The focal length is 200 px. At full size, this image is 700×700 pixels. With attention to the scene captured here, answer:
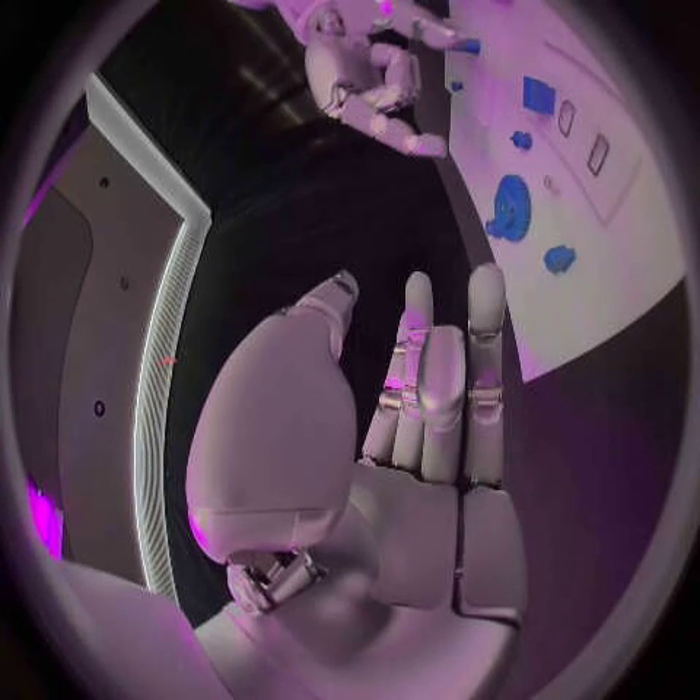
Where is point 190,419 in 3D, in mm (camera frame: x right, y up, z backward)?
(-909, -313, -847)

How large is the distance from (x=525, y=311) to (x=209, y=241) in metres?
1.97

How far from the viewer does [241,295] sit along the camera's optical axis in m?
0.95

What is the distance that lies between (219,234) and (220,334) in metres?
0.86

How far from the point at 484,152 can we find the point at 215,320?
1.26 meters

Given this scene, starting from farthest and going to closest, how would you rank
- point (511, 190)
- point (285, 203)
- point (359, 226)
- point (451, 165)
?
point (285, 203), point (359, 226), point (451, 165), point (511, 190)

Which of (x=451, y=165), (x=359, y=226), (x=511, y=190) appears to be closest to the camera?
(x=511, y=190)

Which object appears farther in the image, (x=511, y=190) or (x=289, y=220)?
(x=289, y=220)

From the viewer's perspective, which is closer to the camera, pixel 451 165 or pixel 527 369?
pixel 527 369

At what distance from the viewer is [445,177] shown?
35.6 cm

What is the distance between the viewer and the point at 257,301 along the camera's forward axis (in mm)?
893

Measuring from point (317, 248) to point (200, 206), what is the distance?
57.68 inches

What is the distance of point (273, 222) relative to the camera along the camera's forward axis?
104.8 cm

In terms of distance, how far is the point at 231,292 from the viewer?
990 millimetres

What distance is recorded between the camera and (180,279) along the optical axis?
1.16 metres

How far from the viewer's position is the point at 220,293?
1.02 m

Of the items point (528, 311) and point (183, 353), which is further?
point (183, 353)

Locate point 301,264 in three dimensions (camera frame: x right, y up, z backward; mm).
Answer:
(-244, 316, -868)

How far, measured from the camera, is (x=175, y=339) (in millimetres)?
1095

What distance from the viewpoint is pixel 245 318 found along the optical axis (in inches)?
34.94

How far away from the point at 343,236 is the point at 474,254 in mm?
658

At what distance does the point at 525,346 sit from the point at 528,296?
0.05 m

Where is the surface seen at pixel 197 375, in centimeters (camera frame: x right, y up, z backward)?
(-88.8, -12.0, -91.0)
